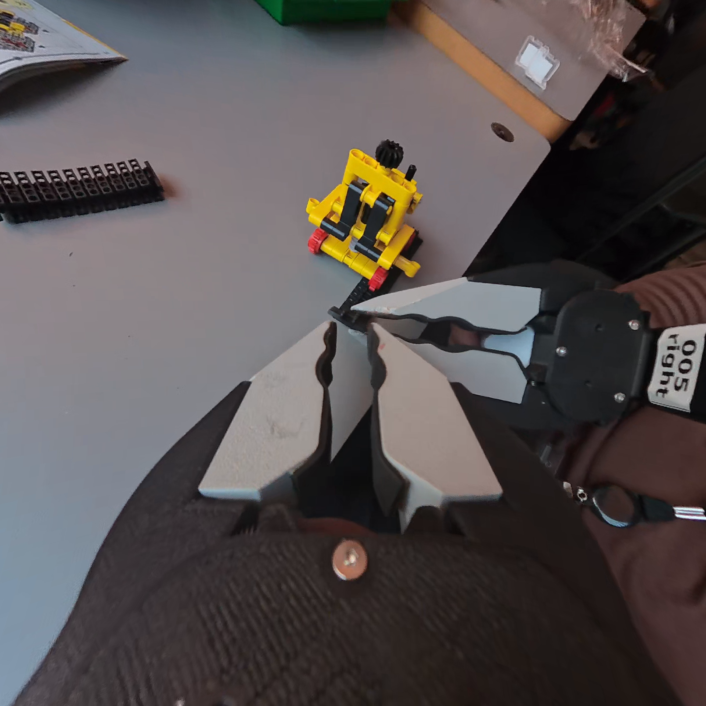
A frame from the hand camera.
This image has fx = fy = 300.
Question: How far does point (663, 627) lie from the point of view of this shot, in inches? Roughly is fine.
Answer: 7 in

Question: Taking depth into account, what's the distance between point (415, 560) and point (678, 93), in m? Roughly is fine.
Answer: 1.40 m

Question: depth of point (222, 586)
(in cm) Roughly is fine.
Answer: 5 cm

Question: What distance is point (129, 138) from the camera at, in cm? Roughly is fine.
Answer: 19 cm

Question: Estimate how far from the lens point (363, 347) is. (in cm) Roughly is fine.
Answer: 19 cm

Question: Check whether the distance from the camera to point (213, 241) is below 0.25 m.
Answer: Yes

